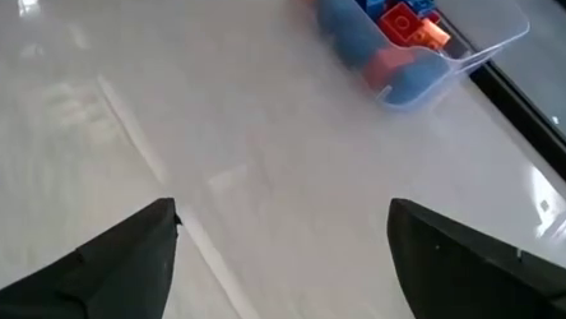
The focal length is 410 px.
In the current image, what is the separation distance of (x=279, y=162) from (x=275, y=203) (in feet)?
0.116

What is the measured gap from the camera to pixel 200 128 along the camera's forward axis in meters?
0.321

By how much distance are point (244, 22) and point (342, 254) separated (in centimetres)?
23.1

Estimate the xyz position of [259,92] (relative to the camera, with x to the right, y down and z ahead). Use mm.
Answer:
(-21, -58, 358)

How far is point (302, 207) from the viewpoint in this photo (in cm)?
31.9

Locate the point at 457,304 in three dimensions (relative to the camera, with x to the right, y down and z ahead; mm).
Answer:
(34, 28, 85)

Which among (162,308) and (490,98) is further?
(490,98)

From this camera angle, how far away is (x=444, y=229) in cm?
8.9

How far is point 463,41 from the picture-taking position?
1.497ft

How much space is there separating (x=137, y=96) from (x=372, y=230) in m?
0.211

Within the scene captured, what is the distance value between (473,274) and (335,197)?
25.4 cm

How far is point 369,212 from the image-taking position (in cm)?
33.7

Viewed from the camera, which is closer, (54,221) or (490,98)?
(54,221)

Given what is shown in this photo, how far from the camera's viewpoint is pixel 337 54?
41.3cm

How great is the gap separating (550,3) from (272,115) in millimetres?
2741

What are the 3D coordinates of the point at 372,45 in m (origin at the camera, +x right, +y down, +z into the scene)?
(0.078, -0.101, 0.372)

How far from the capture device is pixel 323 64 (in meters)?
0.401

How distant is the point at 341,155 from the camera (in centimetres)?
35.5

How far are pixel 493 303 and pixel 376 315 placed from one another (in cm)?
24.0

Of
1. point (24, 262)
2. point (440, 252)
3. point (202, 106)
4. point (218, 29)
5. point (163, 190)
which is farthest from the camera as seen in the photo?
point (218, 29)

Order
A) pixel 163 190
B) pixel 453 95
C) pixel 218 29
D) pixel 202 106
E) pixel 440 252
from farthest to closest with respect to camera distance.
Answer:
pixel 453 95 → pixel 218 29 → pixel 202 106 → pixel 163 190 → pixel 440 252

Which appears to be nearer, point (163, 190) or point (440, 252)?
point (440, 252)

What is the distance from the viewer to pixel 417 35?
40.4cm
